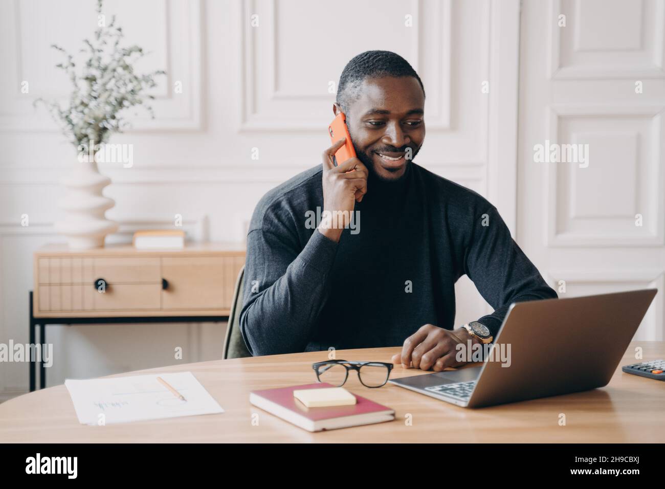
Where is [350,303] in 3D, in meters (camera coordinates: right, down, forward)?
(0.04, 0.14, 1.71)

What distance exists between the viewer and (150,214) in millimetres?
3139

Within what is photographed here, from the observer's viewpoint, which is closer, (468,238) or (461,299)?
(468,238)

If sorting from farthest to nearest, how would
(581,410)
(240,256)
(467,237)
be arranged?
(240,256) > (467,237) > (581,410)

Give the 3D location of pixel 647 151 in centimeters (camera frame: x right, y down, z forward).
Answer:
(147, -43, 326)

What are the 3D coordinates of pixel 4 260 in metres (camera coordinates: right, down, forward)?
(-1.46, 0.07, 3.13)

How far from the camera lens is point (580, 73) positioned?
3211 millimetres

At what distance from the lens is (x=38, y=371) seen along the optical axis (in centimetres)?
316

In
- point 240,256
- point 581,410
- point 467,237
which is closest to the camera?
point 581,410

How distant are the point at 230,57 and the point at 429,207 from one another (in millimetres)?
1642

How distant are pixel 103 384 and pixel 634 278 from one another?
272 cm

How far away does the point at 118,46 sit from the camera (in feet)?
10.1

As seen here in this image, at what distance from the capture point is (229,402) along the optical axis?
1.07 meters

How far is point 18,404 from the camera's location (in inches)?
42.4

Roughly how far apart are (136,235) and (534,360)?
215cm

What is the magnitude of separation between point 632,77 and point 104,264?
8.07 ft

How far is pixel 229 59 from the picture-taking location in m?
3.13

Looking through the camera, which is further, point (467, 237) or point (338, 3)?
point (338, 3)

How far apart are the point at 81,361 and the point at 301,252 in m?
1.96

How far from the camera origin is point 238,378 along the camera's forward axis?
48.1 inches

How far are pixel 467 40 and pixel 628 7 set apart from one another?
2.47 feet

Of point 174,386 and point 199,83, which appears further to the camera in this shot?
point 199,83

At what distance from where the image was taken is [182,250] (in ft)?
9.12
